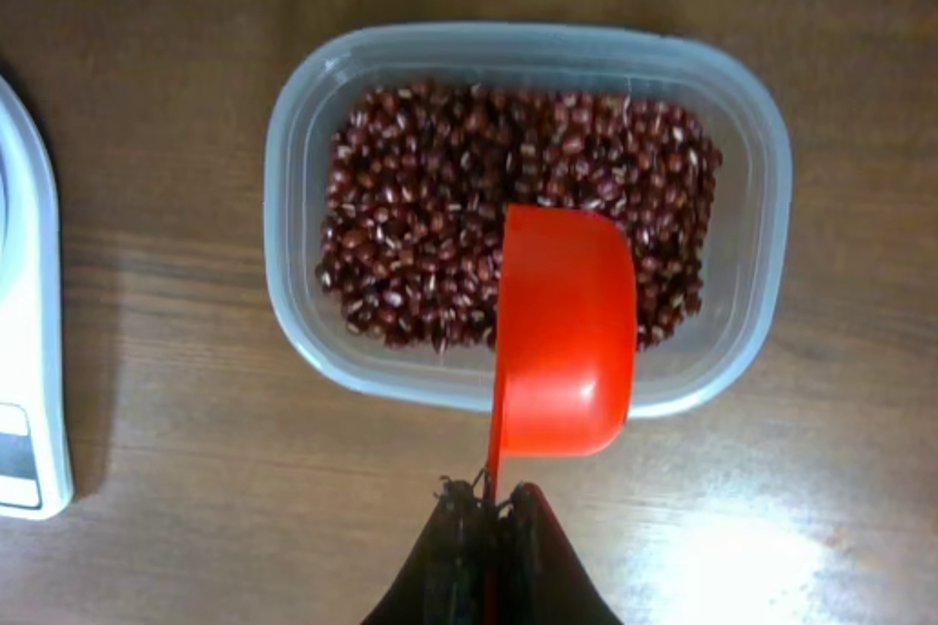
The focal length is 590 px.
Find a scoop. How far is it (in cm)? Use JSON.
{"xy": [567, 325], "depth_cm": 10.2}
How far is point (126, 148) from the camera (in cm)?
26.4
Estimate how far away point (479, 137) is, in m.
0.20
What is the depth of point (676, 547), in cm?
27.4
